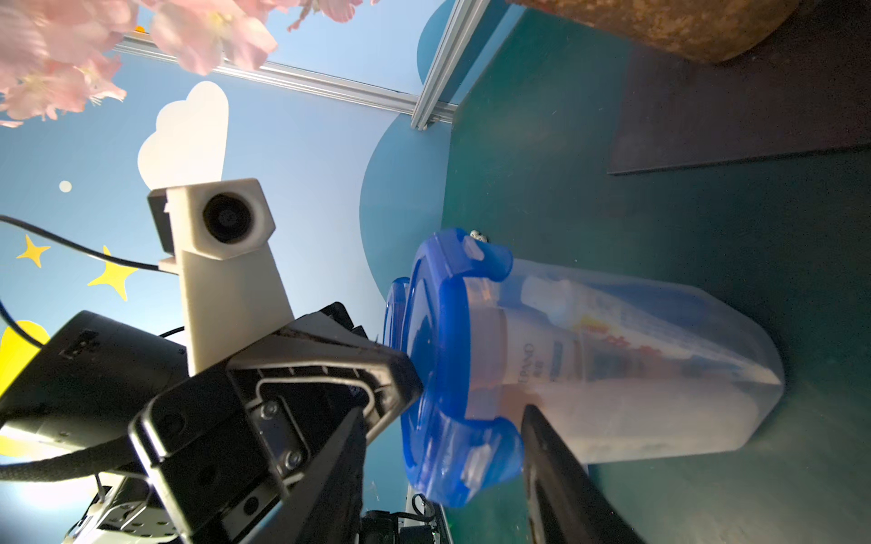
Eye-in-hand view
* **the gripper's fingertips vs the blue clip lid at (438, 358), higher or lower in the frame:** lower
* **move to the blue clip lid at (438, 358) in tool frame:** right by 0.000 meters / up by 0.019 meters / forward by 0.009 meters
